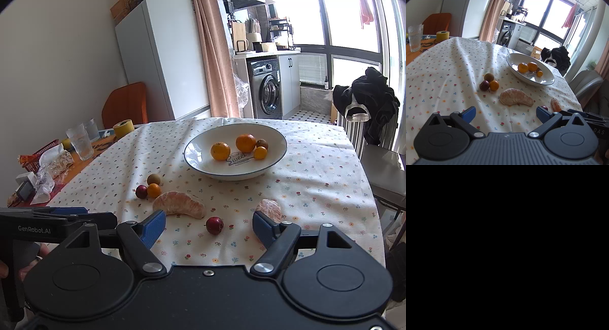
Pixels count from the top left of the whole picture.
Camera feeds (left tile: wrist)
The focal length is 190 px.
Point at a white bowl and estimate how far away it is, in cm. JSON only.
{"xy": [200, 162], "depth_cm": 38.7}
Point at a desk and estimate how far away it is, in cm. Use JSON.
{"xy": [317, 178], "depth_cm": 29.8}
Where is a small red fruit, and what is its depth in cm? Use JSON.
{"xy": [214, 224], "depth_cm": 24.6}
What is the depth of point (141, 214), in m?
0.310
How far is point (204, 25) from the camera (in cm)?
105.4
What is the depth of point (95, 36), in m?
1.012
